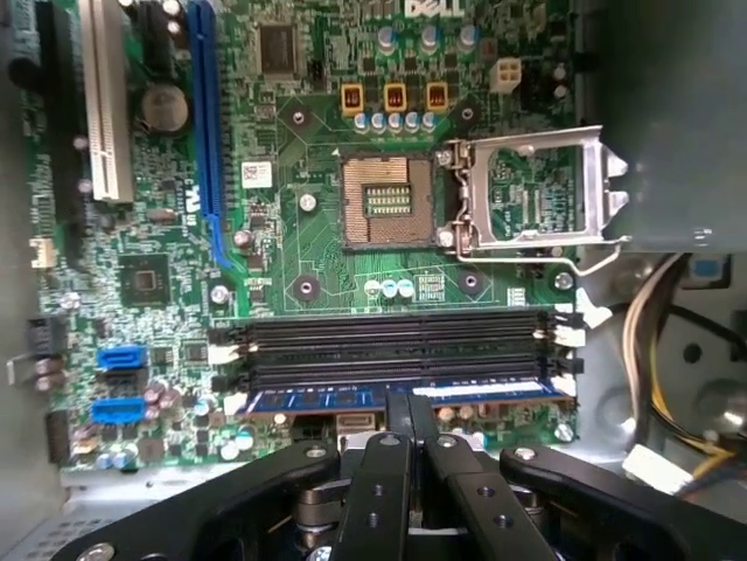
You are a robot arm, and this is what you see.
Would you mind estimating how wide the processor socket at (x=379, y=199) is (inches)? -> 1.6
depth of the ram at (x=350, y=397)
Use inches. -> 7.7
